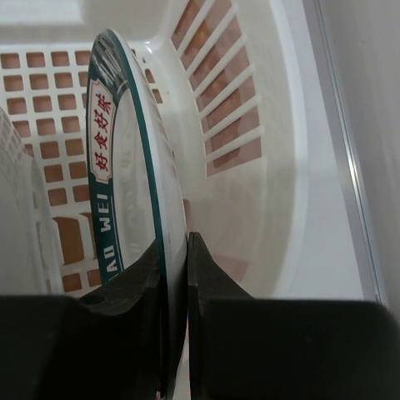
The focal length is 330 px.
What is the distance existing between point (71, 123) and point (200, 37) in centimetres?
14.2

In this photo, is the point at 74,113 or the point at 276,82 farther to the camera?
the point at 74,113

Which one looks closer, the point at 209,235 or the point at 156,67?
the point at 209,235

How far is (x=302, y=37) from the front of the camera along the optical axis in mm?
403

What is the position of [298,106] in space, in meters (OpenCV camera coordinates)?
(0.059, -0.056, 0.199)

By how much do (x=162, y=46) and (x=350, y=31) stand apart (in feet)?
0.895

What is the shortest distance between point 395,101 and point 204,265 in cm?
40.1

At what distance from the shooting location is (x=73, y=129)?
305 mm

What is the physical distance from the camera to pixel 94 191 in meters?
0.253

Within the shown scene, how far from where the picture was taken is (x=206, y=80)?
0.289 meters

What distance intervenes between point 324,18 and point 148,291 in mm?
482

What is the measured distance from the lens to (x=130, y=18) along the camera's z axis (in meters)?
0.294

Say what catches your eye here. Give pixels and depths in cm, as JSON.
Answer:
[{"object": "dish rack", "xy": [252, 116], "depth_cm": 23.5}, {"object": "green-rimmed plate", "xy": [138, 167], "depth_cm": 19.9}]

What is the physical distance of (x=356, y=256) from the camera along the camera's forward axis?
406 millimetres

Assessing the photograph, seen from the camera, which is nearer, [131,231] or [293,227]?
[293,227]

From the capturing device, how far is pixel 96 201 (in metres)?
0.251

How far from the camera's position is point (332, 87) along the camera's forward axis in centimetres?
43.1

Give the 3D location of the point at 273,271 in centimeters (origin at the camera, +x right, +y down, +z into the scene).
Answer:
(4.3, 4.2, 19.1)
